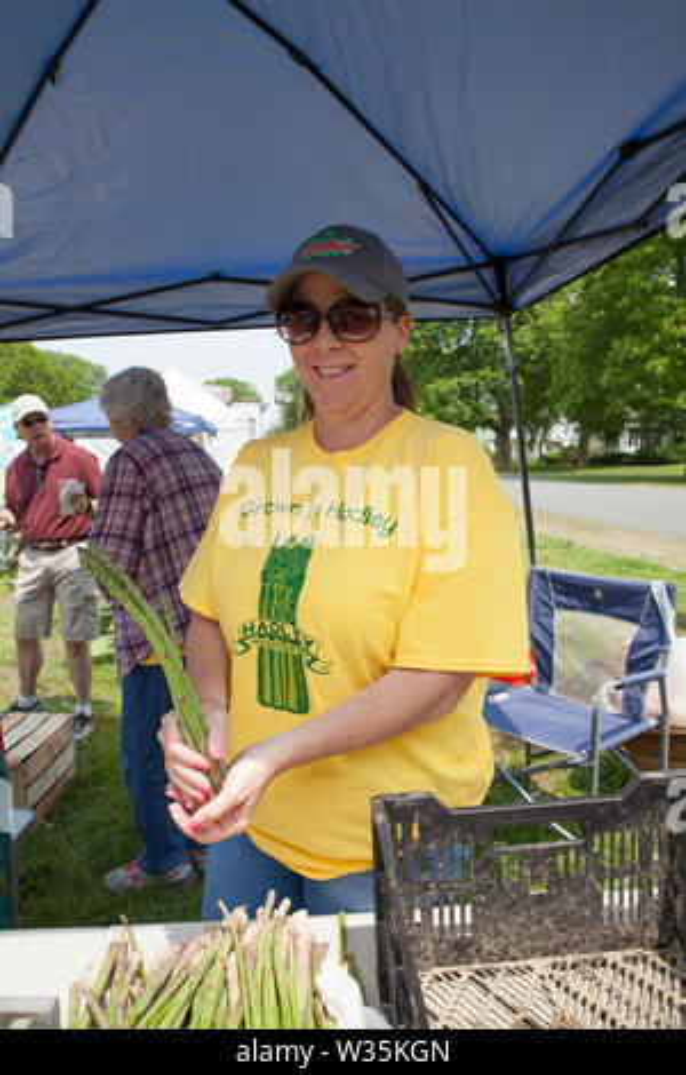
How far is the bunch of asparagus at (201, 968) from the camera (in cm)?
96.5
